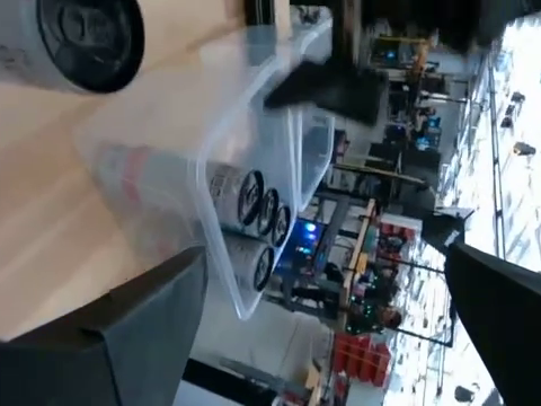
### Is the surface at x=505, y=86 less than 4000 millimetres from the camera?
no

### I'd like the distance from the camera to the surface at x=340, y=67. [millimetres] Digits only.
243

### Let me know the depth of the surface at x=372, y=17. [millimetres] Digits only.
220

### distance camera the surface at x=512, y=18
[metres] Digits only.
0.186

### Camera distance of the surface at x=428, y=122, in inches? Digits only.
205.3

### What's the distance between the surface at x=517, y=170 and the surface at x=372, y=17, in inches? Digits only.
211.1

